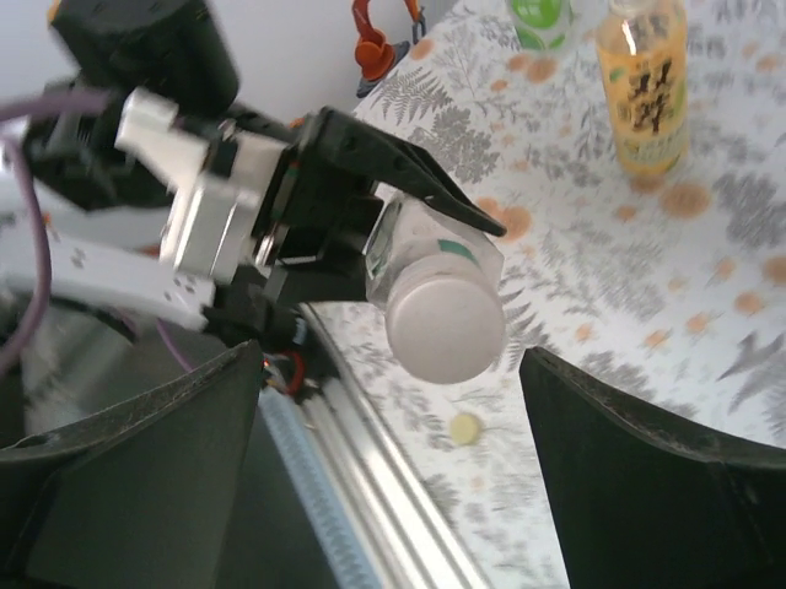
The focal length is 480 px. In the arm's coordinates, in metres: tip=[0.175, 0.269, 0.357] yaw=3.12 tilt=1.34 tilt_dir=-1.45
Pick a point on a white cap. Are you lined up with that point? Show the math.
White cap: at (445, 329)
Spot straight below the gripper: (413, 366)
Error right in the picture: about 0.013 m
Error up in the picture: about 0.010 m
Picture right, in the arm's axes = (cos(yaw), sin(yaw)) = (cos(3.12), sin(3.12)) = (-1.000, 0.022)
Picture up, in the arm's axes = (-sin(yaw), cos(yaw)) = (-0.022, -1.000)
Move = error right * picture right + error up * picture up = 0.013 * (-1.000, 0.022) + 0.010 * (-0.022, -1.000) = (-0.013, -0.010) m
Target = tip + move = (0.175, 0.269) + (-0.013, -0.010) = (0.162, 0.259) m
Distance to move = sqrt((-0.013)^2 + (-0.010)^2) = 0.016 m
Lined up (within 0.02 m)? 0.016 < 0.02, so yes
